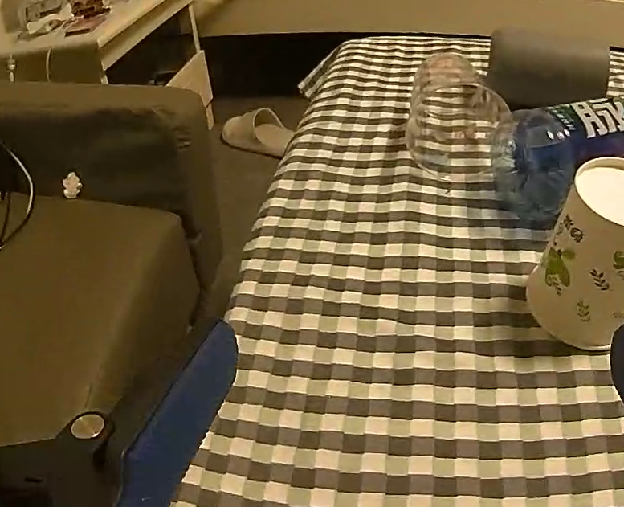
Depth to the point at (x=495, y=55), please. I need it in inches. The depth is 14.3 inches.
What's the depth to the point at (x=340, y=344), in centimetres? Estimated at 25.5 centimetres.
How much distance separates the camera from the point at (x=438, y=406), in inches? 8.8 inches.
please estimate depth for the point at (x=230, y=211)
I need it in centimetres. Estimated at 113.9 centimetres.
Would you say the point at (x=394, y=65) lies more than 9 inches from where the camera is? Yes.
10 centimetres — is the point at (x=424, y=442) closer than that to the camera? No.
